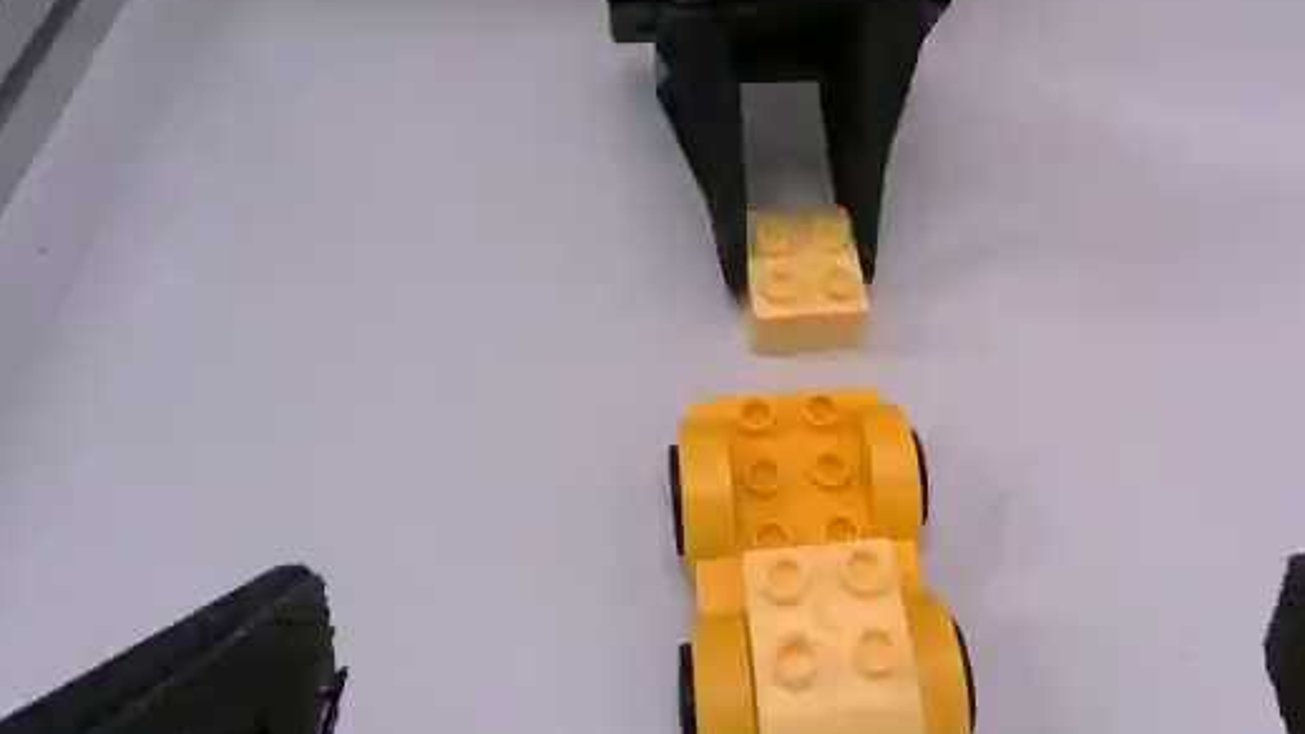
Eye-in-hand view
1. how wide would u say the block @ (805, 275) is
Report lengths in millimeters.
32 mm
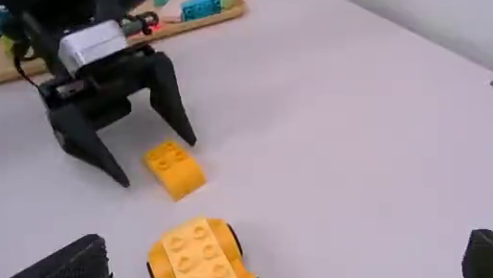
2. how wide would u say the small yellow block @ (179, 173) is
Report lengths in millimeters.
32 mm
